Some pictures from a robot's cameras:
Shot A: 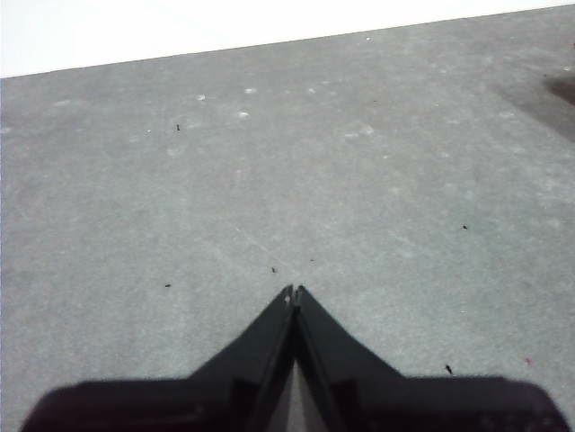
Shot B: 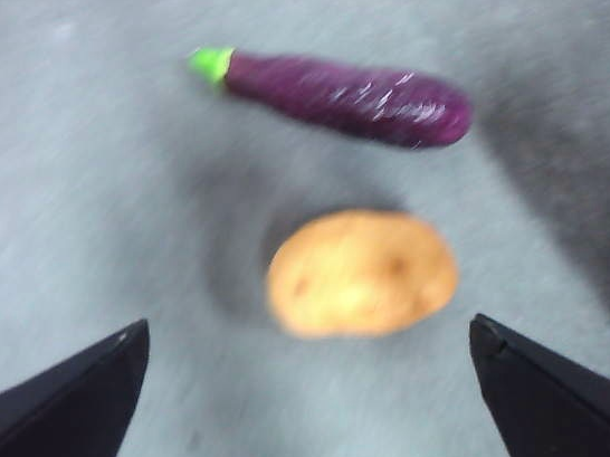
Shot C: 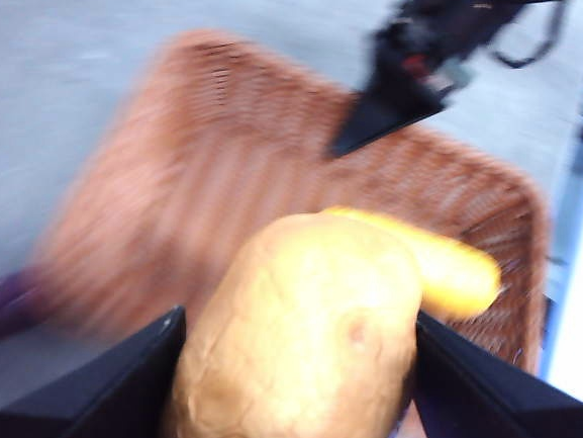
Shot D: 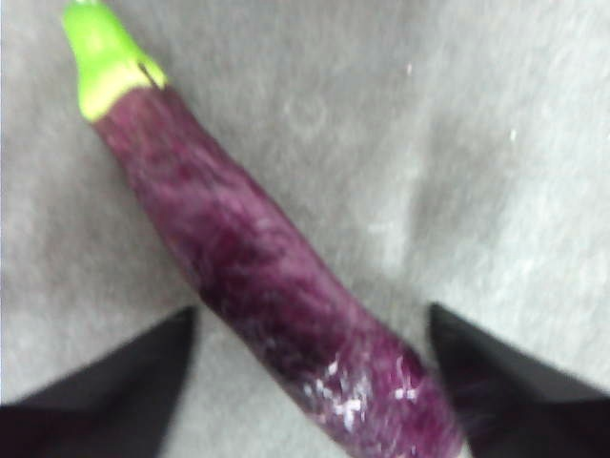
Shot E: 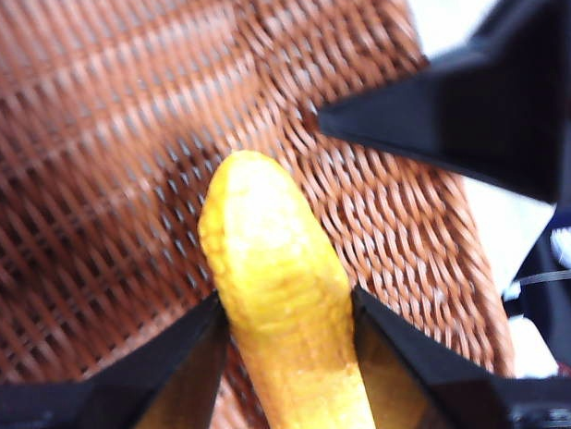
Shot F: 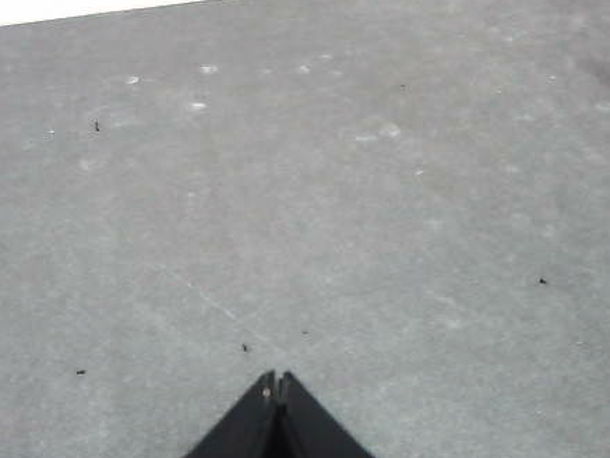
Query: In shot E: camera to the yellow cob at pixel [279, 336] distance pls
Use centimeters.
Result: Roughly 15.7 cm from the viewpoint.
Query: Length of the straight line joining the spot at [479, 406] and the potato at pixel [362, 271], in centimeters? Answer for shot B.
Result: About 10.4 cm.
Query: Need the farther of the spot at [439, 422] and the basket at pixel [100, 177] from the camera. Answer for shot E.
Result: The basket at pixel [100, 177].
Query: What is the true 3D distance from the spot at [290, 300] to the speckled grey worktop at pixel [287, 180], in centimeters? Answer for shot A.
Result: 25.9 cm
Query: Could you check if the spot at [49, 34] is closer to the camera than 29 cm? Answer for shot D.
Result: yep
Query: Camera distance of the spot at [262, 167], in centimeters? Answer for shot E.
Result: Roughly 15.9 cm.
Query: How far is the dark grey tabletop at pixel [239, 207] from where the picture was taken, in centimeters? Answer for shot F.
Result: About 37.3 cm.
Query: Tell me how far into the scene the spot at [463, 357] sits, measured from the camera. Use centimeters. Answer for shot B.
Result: It's roughly 27.7 cm from the lens.
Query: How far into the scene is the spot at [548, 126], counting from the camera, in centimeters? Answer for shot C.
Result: 50.7 cm or so.
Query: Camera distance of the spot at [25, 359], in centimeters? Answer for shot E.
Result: That's 15.9 cm.
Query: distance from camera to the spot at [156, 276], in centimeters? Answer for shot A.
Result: About 28.5 cm from the camera.
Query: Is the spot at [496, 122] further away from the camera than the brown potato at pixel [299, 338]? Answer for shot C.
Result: yep
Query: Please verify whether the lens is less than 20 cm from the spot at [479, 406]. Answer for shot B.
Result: nope
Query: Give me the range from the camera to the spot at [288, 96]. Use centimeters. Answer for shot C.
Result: The spot at [288, 96] sits about 37.2 cm away.
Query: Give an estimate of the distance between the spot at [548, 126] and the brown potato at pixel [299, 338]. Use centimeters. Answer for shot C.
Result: Somewhere around 50.9 cm.
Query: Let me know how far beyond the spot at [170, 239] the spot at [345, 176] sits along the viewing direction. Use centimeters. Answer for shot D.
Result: Just about 3.9 cm.
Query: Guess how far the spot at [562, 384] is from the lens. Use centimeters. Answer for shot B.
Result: 9.3 cm.
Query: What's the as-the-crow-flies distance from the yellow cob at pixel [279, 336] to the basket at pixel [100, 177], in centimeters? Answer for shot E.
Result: About 10.0 cm apart.
